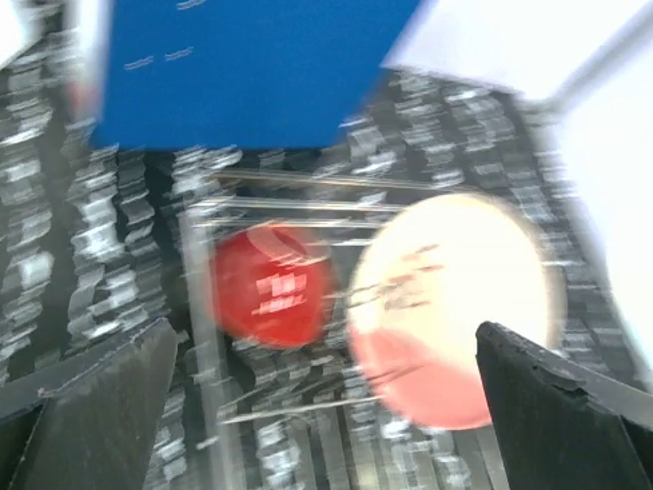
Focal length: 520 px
Q1. Say how far the spot at [330, 299] is from the spot at [273, 204]. [inches] Format: JSON
A1. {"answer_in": 4.9}

Q2. Which object, the spot at [616, 118] or the spot at [273, 204], has more distance to the camera? Format: JSON
A2. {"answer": "spot at [616, 118]"}

Q3. Which of the two, the spot at [346, 203] or the spot at [605, 82], is further from the camera? Format: JSON
A3. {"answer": "spot at [605, 82]"}

